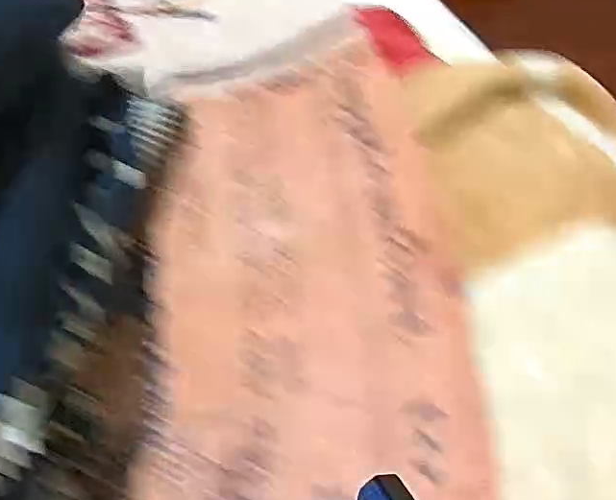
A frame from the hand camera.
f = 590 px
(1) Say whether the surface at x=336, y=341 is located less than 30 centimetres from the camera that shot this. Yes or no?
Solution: yes
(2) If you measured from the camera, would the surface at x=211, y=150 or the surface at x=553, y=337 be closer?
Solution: the surface at x=553, y=337
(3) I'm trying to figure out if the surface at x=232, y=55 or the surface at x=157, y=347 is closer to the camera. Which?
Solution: the surface at x=157, y=347
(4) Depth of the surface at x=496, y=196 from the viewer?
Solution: approximately 20.5 centimetres
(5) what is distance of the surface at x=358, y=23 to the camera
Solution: approximately 30.1 centimetres
